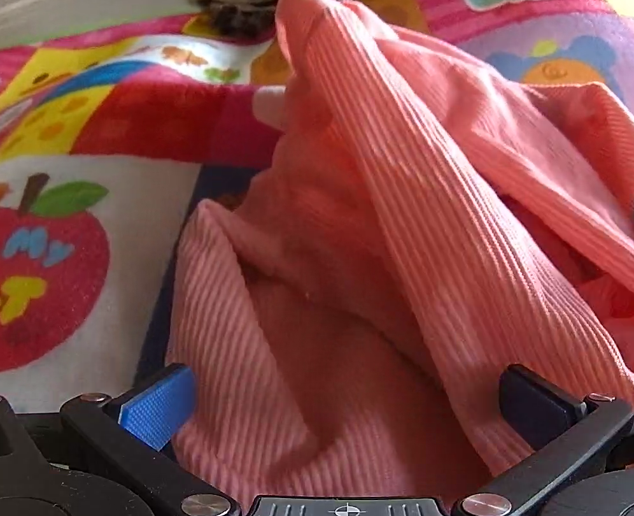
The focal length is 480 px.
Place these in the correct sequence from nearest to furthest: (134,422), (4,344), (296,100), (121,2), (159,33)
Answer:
(134,422) → (4,344) → (296,100) → (159,33) → (121,2)

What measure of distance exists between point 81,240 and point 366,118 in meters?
0.156

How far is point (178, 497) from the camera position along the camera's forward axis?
6.5cm

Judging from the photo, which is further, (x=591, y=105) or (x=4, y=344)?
(x=591, y=105)

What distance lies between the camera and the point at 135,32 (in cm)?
61.6

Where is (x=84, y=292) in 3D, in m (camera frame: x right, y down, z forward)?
(-0.110, 0.016, 0.206)

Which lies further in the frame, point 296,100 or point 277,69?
point 277,69

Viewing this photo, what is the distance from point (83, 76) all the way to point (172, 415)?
1.244ft

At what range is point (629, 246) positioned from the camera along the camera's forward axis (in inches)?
6.67

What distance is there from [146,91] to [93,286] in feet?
0.611

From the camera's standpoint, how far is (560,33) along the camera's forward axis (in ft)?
1.176

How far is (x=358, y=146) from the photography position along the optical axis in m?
0.182

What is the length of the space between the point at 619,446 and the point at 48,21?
92.7 cm

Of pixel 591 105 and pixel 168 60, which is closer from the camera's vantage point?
pixel 591 105

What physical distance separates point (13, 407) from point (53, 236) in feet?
0.330

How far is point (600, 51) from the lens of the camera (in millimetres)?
338

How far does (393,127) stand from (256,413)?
118mm

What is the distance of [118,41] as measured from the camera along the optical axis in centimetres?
59.7

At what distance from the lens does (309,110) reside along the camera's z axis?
231mm

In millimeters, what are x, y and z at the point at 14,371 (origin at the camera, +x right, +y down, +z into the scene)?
(-131, 48, 171)

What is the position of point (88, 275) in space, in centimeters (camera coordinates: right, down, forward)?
(-11.1, 0.9, 21.3)

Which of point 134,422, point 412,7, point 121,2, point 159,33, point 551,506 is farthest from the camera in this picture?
point 121,2

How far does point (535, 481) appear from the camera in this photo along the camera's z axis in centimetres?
6.5
